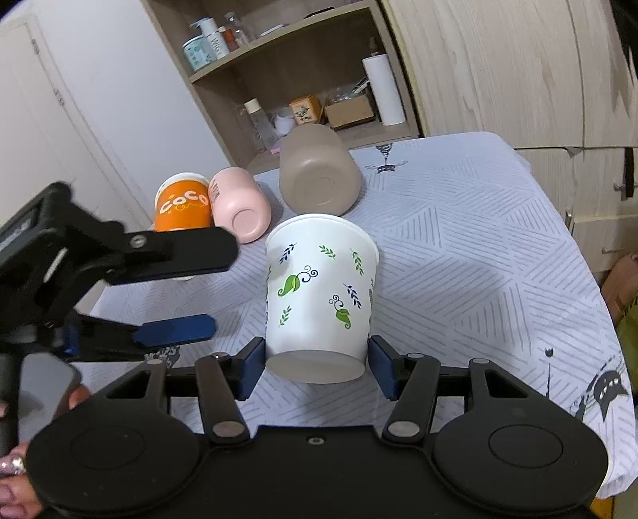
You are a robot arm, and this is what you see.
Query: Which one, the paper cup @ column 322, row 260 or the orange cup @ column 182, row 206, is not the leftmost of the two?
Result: the paper cup
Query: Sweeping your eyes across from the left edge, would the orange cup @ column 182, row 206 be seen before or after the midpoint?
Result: before
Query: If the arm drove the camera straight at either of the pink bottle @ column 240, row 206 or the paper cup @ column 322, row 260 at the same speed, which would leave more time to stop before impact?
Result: the pink bottle
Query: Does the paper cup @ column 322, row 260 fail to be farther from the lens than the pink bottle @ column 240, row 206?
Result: yes
